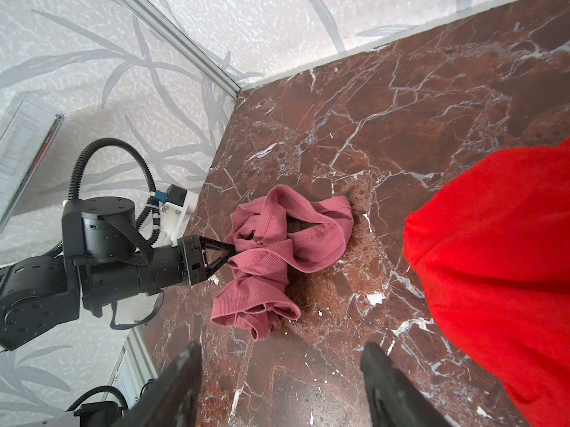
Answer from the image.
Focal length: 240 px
Compute the depth of the bright red cloth at <519, 259> in camera coordinates.
A: 11.0 centimetres
B: 16.7 centimetres
C: 25.3 centimetres
B
Depth to the dusty rose cloth at <279, 251>, please.
A: 17.2 centimetres
B: 8.7 centimetres
C: 33.8 centimetres
C
does the spot at pixel <247, 351> exceed 20 centimetres in distance from the camera
A: No
B: Yes
B
how much farther is the spot at pixel <217, 90> compared to the spot at pixel <77, 40>
A: 41.5 centimetres
B: 22.9 centimetres
B
What depth does the camera see the spot at pixel <235, 367> at?
A: 39.3 centimetres
B: 68.0 centimetres
A
